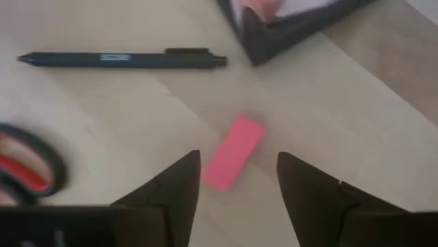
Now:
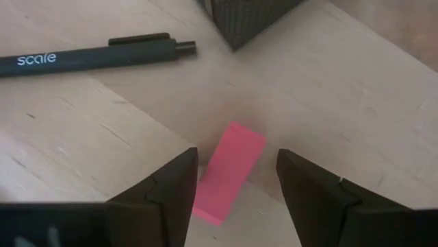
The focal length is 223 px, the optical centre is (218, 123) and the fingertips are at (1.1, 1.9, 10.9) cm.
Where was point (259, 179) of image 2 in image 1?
[258, 162]
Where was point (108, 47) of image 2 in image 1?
[165, 54]
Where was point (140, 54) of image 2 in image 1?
[187, 61]
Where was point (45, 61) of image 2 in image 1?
[119, 59]
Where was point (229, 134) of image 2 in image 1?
[237, 124]
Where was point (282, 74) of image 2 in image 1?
[287, 87]
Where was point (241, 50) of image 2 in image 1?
[260, 66]
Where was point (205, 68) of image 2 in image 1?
[232, 76]
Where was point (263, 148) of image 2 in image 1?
[262, 136]
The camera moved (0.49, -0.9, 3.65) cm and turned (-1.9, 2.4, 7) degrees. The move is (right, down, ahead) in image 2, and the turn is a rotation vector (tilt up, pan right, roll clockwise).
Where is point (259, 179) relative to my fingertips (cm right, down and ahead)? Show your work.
Same point in image 1: (258, 162)
Lens distortion: small
With the camera's turn undone = (258, 162) rotated by (1.9, -2.4, -7) degrees = (252, 150)
Parallax in y = 150 − 179 = -29 px
Pixels from centre = 150 − 123 = 27 px
Depth = (focal length × move down − pixels from centre × move ahead) ÷ parallax = (223 × (-0.9) − 27 × 3.65) ÷ (-29) = (-200.7 − 98.55) ÷ (-29) = -299.25 ÷ (-29) = 10.3 cm
Right of the camera = (x − centre x) × depth ÷ focal length = (259 − 218) × 10.3 ÷ 223 = 1.9 cm
Down from the camera = (y − centre y) × depth ÷ focal length = (179 − 123) × 10.3 ÷ 223 = 2.6 cm
Offset = (right, down, depth) − fingertips = (1.9, 2.6, 10.3) − (1.1, 1.9, 10.9) = (0.8, 0.7, -0.6) cm
Between the fingers? yes
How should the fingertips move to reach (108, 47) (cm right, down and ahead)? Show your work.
Same point in image 1: (165, 54)
Lens distortion: small
With the camera's turn undone = (165, 54) rotated by (1.9, -2.4, -7) degrees = (146, 53)
Parallax in x = 146 − 108 = 38 px
Pixels from centre = 146 − 218 = -72 px
Depth = (focal length × move right − pixels from centre × move ahead) ÷ parallax = (223 × 0.49 − (-72) × 3.65) ÷ 38 = (109.27 − (-262.8)) ÷ 38 = 372.07 ÷ 38 = 9.8 cm
Right of the camera = (x − centre x) × depth ÷ focal length = (108 − 218) × 9.8 ÷ 223 = -4.8 cm
Down from the camera = (y − centre y) × depth ÷ focal length = (47 − 123) × 9.8 ÷ 223 = -3.3 cm
Offset = (right, down, depth) − fingertips = (-4.8, -3.3, 9.8) − (1.1, 1.9, 10.9) = (-5.9, -5.2, -1.1) cm
Between the fingers? no
